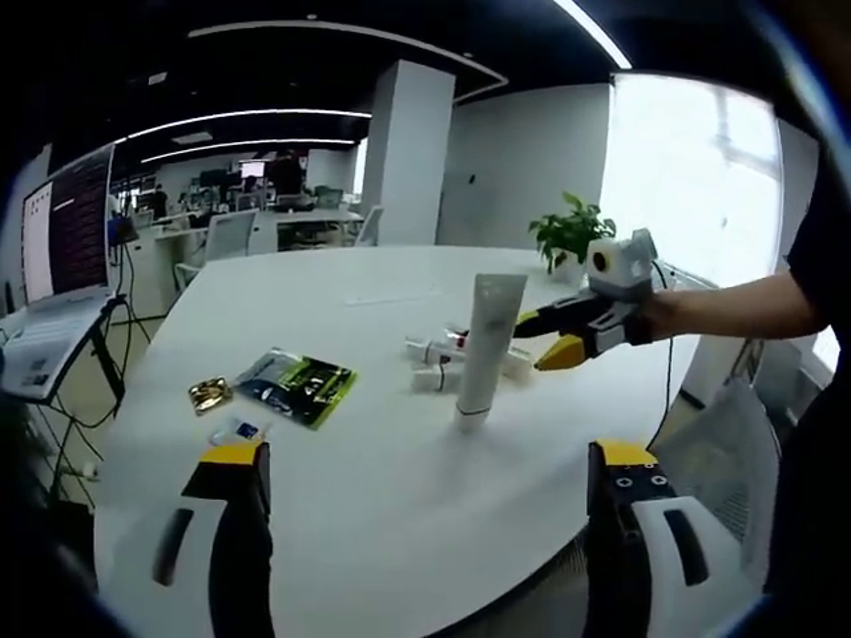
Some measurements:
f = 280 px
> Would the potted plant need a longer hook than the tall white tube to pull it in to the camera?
yes
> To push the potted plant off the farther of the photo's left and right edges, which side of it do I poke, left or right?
right
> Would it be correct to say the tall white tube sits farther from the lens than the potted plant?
no
